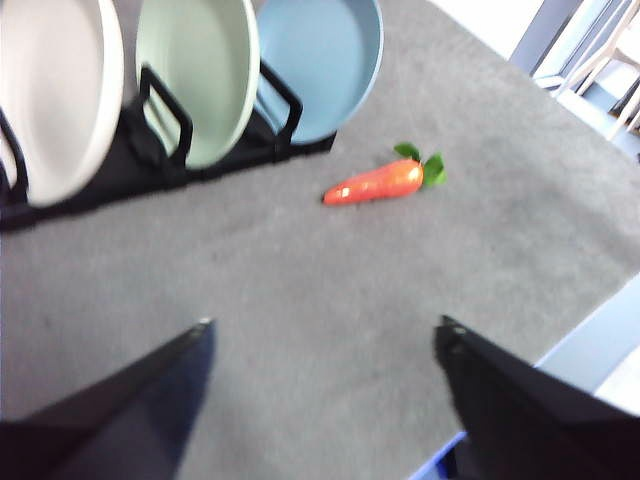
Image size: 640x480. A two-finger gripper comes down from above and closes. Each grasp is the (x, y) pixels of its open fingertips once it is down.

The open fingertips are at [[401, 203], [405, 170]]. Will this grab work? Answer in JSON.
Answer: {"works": true}

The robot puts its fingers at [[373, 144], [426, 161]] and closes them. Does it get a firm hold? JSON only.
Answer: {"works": false, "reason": "misses"}

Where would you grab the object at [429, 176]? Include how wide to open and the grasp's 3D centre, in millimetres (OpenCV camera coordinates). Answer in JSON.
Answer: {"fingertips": [[380, 165], [404, 207]], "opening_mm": 77, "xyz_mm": [83, -70, 582]}

